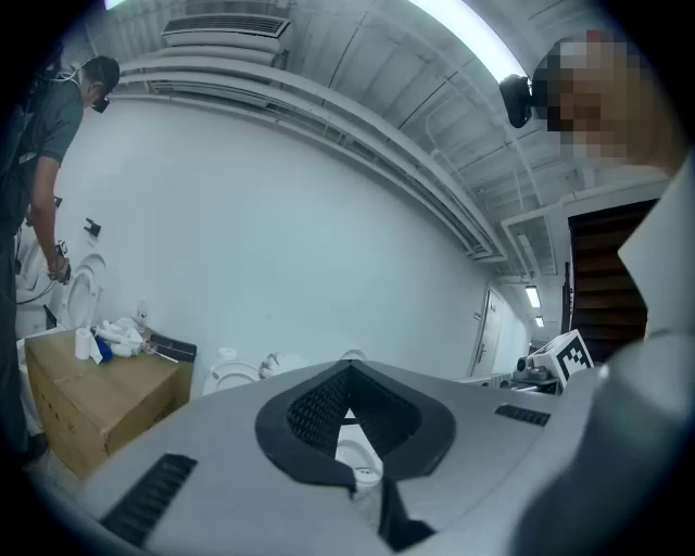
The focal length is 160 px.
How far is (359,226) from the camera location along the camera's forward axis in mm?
1400

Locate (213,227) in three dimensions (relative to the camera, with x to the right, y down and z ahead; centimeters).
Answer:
(-91.4, -35.6, 90.9)

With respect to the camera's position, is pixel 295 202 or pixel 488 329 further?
pixel 488 329

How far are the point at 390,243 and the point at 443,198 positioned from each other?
0.759 m

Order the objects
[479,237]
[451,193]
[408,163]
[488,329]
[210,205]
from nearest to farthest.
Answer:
[210,205], [408,163], [451,193], [479,237], [488,329]

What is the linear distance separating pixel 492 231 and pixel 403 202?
4.077ft

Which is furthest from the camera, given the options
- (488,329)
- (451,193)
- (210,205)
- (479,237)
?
(488,329)

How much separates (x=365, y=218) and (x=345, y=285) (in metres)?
0.636

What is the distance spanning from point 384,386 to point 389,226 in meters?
1.627

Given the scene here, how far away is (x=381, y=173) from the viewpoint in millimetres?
1405

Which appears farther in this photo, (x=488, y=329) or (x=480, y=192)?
(x=488, y=329)

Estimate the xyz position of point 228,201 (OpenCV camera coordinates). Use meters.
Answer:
(-0.852, -0.561, 0.961)

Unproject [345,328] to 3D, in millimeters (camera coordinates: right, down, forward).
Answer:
(-14, 382, 1251)

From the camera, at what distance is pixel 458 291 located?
1.992 metres

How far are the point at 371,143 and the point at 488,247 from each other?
195.9 cm

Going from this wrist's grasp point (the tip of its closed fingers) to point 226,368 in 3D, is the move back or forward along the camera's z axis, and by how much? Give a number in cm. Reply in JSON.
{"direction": "forward", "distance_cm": 54.2}

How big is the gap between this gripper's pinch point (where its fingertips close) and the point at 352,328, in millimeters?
1210

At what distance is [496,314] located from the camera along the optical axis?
2.556m

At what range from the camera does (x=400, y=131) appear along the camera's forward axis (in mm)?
1042

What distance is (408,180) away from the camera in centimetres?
150.8

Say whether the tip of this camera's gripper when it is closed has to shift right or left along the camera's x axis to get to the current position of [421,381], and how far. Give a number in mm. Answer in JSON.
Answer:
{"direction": "right", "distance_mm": 33}

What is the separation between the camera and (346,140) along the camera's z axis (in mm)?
1227

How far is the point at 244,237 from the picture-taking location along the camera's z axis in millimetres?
1001

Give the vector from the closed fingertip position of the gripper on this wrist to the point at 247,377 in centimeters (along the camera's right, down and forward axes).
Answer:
(-52.3, 44.8, 58.2)

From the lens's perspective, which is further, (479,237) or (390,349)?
(479,237)

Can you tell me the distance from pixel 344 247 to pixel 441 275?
1291 mm

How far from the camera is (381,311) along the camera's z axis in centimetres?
140.6
